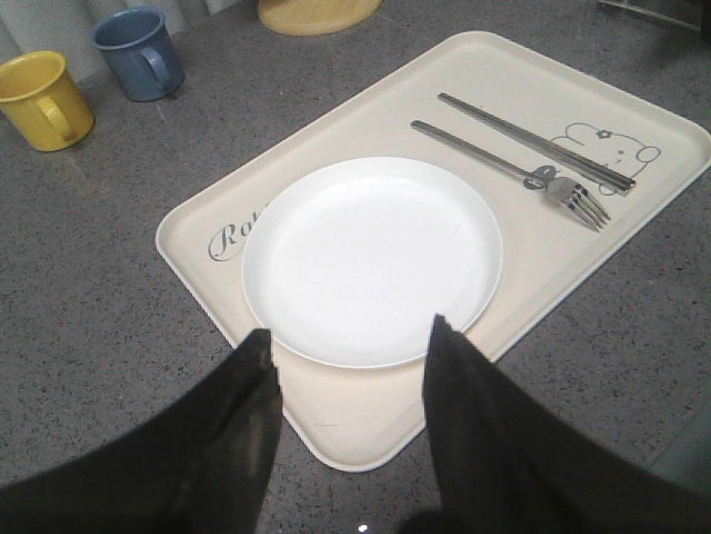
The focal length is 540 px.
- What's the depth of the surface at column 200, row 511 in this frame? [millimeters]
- 71 millimeters
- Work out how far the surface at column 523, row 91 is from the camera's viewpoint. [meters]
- 0.495 meters
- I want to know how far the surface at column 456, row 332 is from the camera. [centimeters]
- 11.4 centimeters
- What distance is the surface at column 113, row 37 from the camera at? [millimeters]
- 553 millimeters
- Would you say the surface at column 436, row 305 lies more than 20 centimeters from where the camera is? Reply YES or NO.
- YES
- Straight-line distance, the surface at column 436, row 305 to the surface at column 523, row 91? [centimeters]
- 24.0 centimeters
